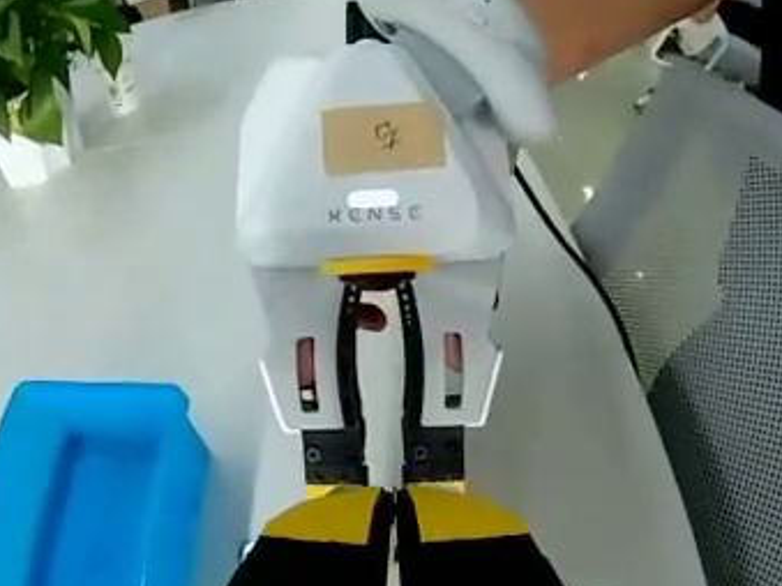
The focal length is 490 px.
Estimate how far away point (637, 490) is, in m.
0.211
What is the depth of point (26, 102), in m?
0.419
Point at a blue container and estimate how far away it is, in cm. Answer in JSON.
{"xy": [81, 541], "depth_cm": 19.7}
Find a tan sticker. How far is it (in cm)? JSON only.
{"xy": [377, 137], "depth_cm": 11.6}
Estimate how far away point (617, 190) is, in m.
0.341
